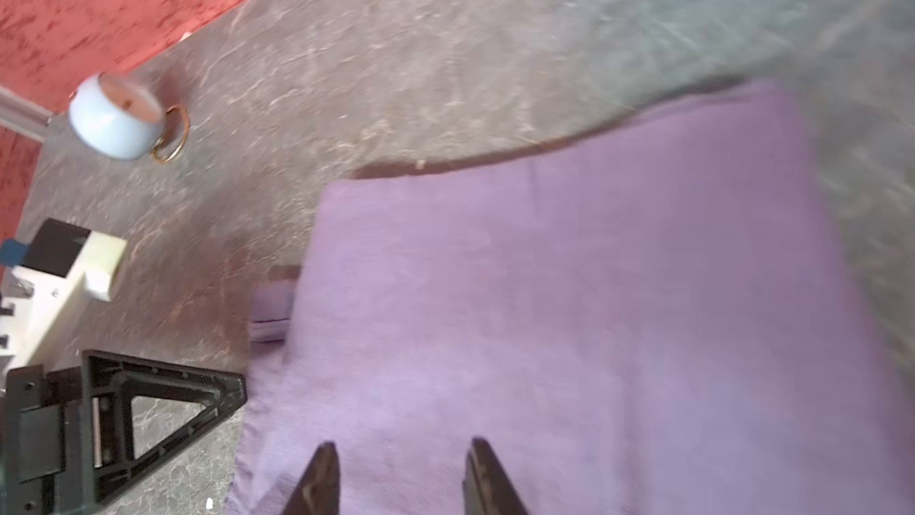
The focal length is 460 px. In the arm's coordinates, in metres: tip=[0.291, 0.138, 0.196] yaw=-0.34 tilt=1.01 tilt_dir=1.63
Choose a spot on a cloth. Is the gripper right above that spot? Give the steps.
Cloth: pixel (600, 302)
Spot straight below the gripper: (575, 447)
Offset right in the picture ≈ 0.023 m
Offset up in the picture ≈ 0.067 m
Picture right, in the arm's axes = (cos(yaw), sin(yaw)) = (cos(-0.34), sin(-0.34)) = (0.943, -0.333)
Picture up, in the arm's axes = (-sin(yaw), cos(yaw)) = (0.333, 0.943)
Move = offset right * picture right + offset up * picture up = 0.023 * (0.943, -0.333) + 0.067 * (0.333, 0.943) = (0.044, 0.056) m
Target = tip + move = (0.291, 0.138) + (0.044, 0.056) = (0.335, 0.194) m
Distance to move = sqrt(0.044^2 + 0.056^2) = 0.071 m
Lined up (within 0.02 m)? 0.071 >= 0.02, so no
